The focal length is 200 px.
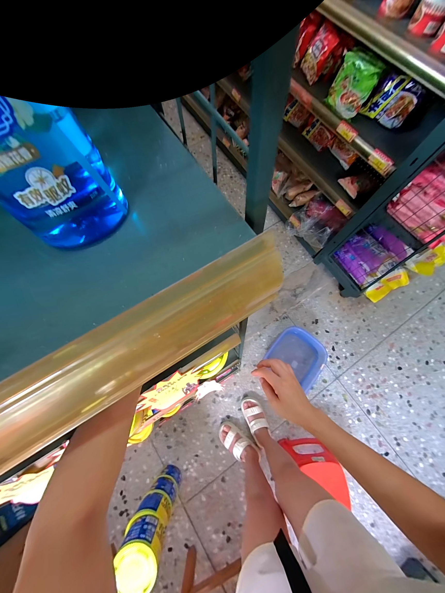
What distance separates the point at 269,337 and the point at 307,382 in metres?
0.338

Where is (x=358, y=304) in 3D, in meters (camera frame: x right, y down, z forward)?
(0.912, 0.051, 1.343)

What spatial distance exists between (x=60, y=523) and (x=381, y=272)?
1368 millimetres

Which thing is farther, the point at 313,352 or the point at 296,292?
the point at 296,292

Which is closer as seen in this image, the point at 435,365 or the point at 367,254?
the point at 367,254

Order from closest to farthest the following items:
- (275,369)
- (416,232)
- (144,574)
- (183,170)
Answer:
(183,170) < (275,369) < (144,574) < (416,232)

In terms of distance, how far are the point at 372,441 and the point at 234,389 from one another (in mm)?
793

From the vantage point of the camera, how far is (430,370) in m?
1.240

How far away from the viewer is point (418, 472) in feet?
3.489

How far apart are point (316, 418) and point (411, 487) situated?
0.453 ft

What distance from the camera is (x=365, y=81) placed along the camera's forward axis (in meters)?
0.781

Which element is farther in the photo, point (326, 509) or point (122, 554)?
point (122, 554)

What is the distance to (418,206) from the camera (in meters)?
0.736

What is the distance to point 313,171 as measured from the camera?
3.627ft

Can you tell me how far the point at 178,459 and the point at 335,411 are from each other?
0.906 m

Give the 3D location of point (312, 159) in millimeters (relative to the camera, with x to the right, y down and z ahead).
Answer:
(542, -820, 1195)

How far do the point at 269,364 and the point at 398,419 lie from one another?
128.5 cm

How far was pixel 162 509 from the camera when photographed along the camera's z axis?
0.765 m

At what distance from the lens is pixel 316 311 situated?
1311 millimetres

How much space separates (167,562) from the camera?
3.090 feet

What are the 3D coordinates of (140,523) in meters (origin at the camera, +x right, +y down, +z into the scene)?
(-0.277, 0.766, 0.673)

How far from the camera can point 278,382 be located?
39.4cm

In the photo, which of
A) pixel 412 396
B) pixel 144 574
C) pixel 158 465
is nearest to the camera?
pixel 144 574
